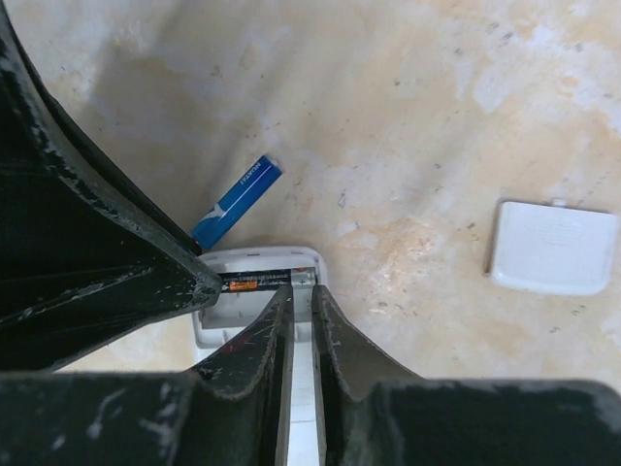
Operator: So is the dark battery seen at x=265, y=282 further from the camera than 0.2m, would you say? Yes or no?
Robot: no
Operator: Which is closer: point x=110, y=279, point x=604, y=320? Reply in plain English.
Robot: It looks like point x=110, y=279 is nearer.
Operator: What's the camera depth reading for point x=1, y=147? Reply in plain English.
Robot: It's about 0.077m away.
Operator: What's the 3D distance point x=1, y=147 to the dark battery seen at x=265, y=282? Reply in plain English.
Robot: Roughly 0.097m in a straight line.
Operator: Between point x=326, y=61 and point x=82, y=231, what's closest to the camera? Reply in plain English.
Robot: Point x=82, y=231 is in front.
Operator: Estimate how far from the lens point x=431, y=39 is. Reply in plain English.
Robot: Maybe 0.159m.
